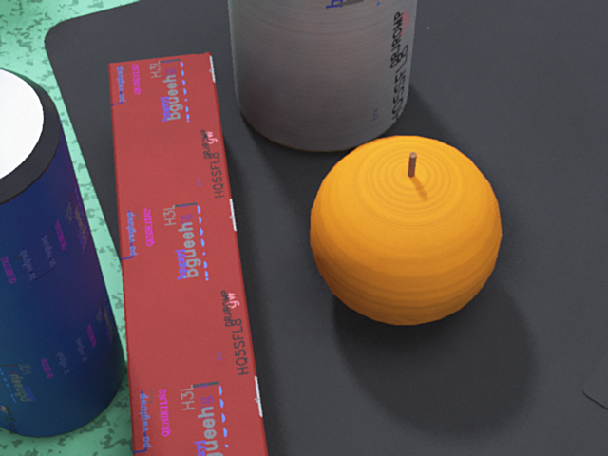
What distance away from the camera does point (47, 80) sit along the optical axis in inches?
19.17

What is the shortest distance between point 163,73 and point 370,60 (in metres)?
0.080

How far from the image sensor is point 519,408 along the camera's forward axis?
38.8 cm

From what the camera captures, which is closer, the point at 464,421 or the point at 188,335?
the point at 188,335

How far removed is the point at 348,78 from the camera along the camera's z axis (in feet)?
1.379

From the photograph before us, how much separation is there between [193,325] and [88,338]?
3.3 cm

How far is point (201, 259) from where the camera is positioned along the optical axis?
1.228 feet

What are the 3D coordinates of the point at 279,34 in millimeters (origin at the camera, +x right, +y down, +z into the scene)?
(-9, -71, 406)

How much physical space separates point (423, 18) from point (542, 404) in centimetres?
19.9

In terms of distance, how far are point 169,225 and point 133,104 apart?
0.197ft

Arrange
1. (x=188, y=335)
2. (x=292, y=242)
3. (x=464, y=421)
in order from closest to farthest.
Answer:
(x=188, y=335)
(x=464, y=421)
(x=292, y=242)

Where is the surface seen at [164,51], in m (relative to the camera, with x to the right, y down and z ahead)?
(-0.062, -0.079, 0.494)

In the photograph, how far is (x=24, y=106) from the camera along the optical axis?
296mm

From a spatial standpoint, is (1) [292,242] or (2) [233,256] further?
(1) [292,242]

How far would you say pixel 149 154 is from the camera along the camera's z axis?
40.2 centimetres

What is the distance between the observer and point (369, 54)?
415 millimetres

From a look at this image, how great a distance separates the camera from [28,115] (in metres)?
0.294

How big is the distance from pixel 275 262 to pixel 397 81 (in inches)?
3.47

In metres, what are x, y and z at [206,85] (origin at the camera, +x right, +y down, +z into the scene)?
(-0.037, -0.055, 0.423)

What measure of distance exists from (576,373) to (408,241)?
86 mm

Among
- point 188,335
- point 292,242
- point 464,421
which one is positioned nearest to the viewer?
point 188,335

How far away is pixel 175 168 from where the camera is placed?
0.398 metres
